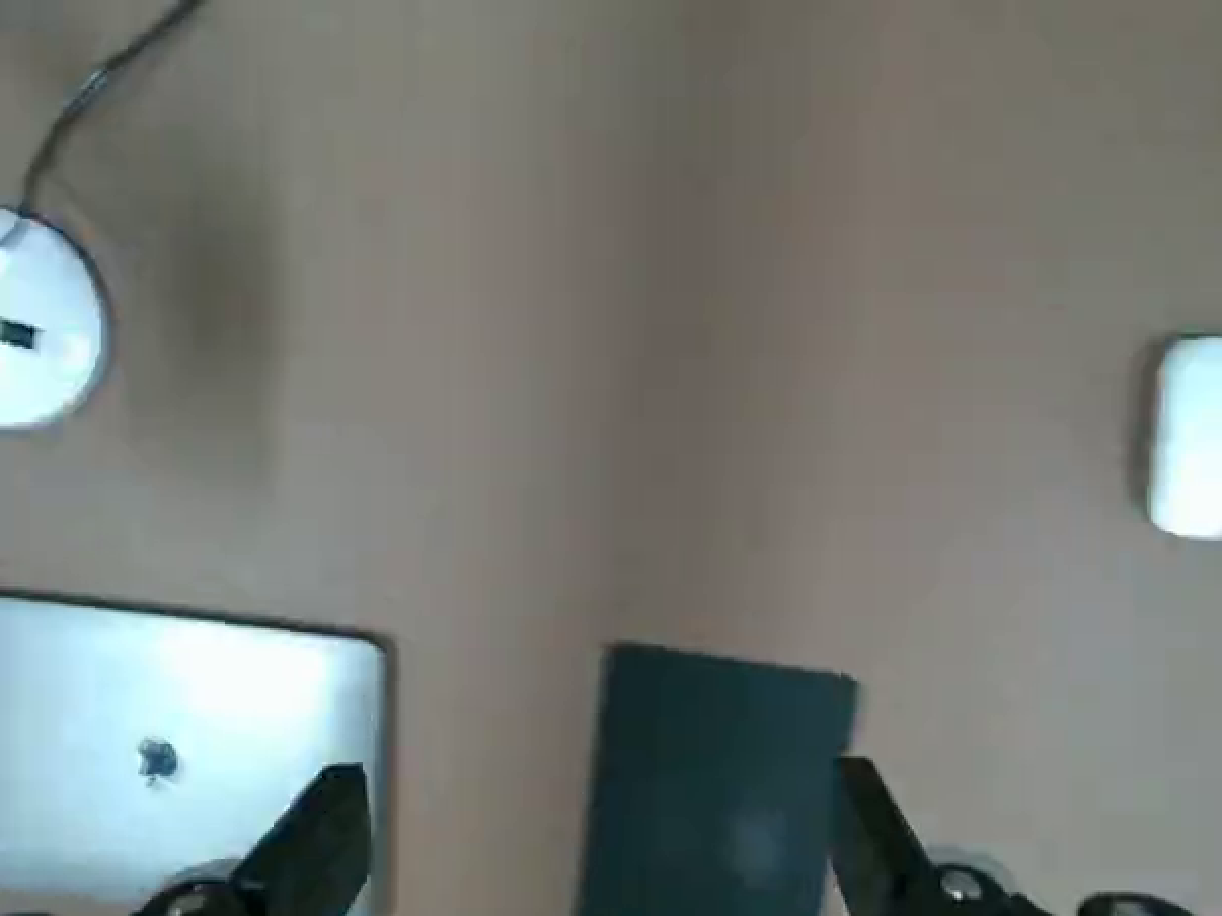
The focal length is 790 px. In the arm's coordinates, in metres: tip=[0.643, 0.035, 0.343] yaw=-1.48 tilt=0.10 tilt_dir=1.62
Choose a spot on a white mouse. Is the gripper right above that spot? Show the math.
White mouse: pixel (1220, 436)
Where the gripper would land: (690, 517)
Gap right in the image ≈ 0.297 m
Gap up in the image ≈ 0.049 m
Image right, in the arm's axes = (cos(yaw), sin(yaw)) = (cos(-1.48), sin(-1.48)) = (0.091, -0.996)
Image up, in the arm's axes = (-sin(yaw), cos(yaw)) = (0.996, 0.091)
Move = gap right × image right + gap up × image up = 0.297 × (0.091, -0.996) + 0.049 × (0.996, 0.091) = (0.076, -0.291) m
Goal = tip + move = (0.643, 0.035) + (0.076, -0.291) = (0.719, -0.256) m
Length of the move = √(0.076² + (-0.291)²) = 0.301 m
Lined up (within 0.02 m)? 0.301 ≥ 0.02, so no
